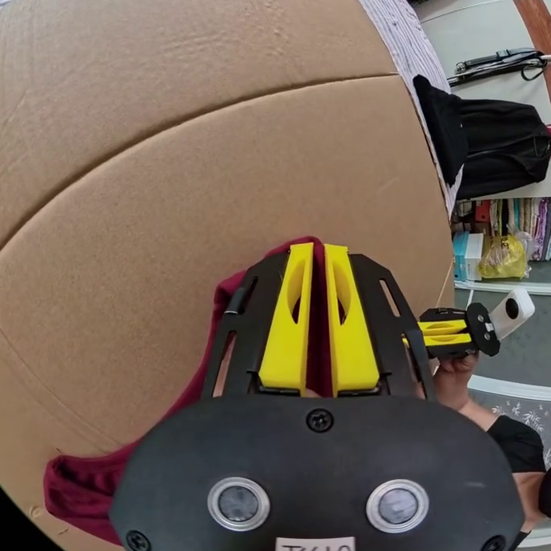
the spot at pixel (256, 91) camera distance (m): 0.172
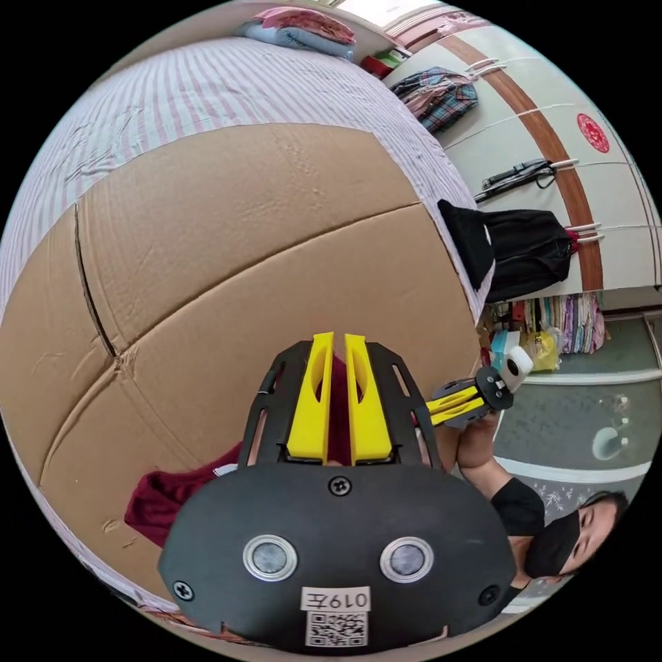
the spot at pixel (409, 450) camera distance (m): 0.061
